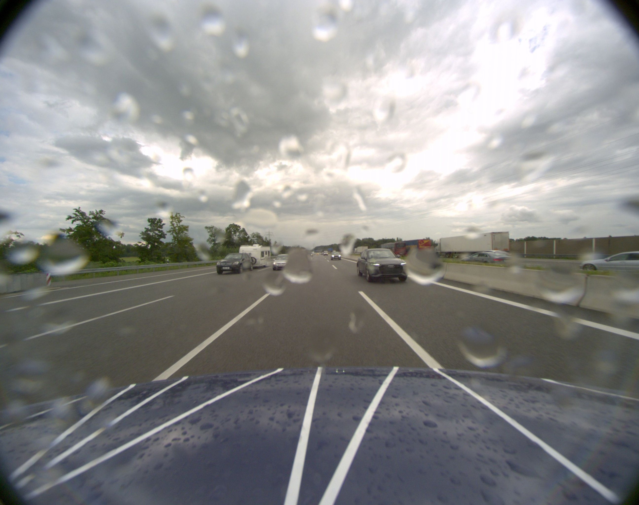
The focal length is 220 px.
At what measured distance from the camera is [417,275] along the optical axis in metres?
13.9

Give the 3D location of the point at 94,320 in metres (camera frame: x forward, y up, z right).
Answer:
(6.14, -1.78, -6.18)

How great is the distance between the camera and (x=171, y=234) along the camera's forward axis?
40520 mm

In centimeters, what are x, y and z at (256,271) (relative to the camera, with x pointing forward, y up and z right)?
(2130, -156, -615)

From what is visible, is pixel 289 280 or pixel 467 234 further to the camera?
pixel 467 234

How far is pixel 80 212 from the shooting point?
26581 mm

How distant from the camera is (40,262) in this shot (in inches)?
920

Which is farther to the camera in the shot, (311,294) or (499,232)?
(499,232)

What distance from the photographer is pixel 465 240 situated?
38.3 m

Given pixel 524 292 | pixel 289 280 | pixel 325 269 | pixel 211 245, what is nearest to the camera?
pixel 524 292

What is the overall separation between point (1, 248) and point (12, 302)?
65.2ft

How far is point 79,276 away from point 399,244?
47182 millimetres

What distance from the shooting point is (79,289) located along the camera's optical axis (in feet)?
41.0

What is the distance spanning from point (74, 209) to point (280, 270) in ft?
86.4

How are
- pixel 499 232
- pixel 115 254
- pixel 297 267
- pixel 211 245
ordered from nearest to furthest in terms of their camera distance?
1. pixel 297 267
2. pixel 499 232
3. pixel 115 254
4. pixel 211 245

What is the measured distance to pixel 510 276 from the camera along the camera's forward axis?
7565 millimetres

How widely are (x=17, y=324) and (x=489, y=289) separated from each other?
14495 mm

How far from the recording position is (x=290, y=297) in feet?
27.8

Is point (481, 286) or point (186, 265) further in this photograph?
point (186, 265)

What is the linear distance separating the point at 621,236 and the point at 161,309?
155 feet

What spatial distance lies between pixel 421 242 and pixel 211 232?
57258mm

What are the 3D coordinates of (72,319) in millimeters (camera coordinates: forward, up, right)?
(6390, -1833, -7074)

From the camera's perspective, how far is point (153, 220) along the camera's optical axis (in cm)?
3480
